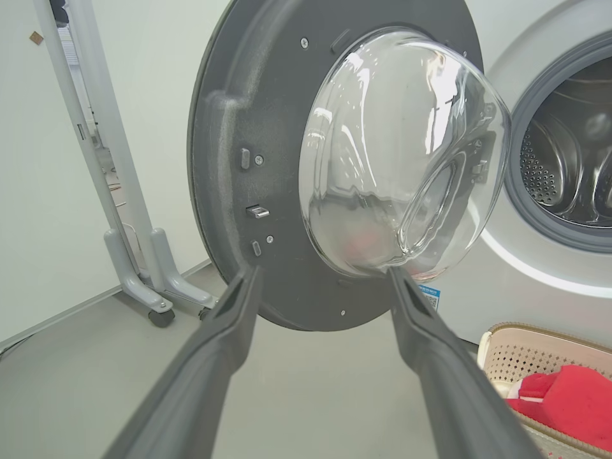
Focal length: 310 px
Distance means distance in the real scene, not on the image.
- distance between pixel (305, 352) and pixel (23, 433): 45.8 centimetres
- shallower of pixel (579, 349) and pixel (43, 331): pixel (579, 349)
- pixel (155, 277) depth (from camera): 80.0 centimetres
- measured depth of pixel (305, 352): 61.9 centimetres
- distance between pixel (579, 349) and pixel (155, 277): 92.1 centimetres
- d(pixel (335, 414), pixel (1, 310)): 70.9 centimetres
